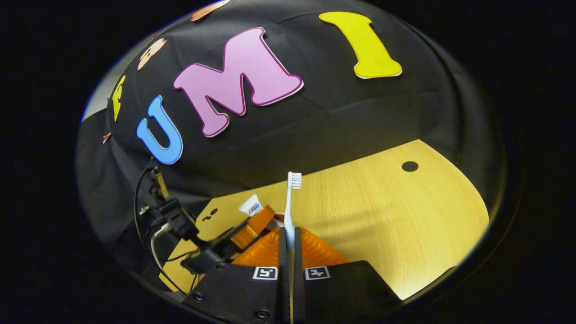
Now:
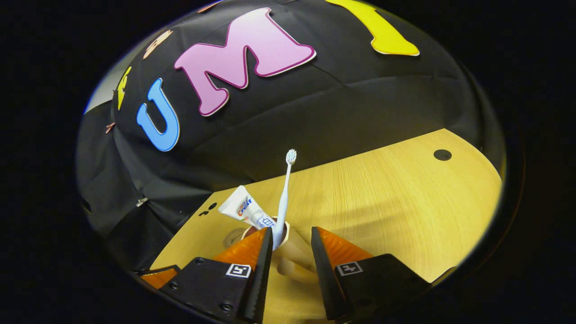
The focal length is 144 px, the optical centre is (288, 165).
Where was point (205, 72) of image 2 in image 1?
[205, 96]
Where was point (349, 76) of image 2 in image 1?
[331, 104]
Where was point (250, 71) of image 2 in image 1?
[247, 99]
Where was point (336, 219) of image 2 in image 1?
[319, 219]
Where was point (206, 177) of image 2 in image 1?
[205, 185]
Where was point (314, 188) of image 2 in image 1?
[302, 195]
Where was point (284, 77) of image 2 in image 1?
[276, 106]
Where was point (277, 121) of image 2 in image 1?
[271, 142]
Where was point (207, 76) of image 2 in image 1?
[207, 100]
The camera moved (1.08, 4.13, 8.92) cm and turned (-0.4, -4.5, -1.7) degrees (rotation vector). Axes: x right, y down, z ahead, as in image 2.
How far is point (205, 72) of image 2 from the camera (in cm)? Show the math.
In image 1: (205, 96)
Lens distortion: too large to triangulate
Depth by eye ≈ 26.3 cm
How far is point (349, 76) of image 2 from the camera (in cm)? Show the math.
In image 1: (331, 104)
Lens distortion: too large to triangulate
Depth by eye ≈ 24.4 cm
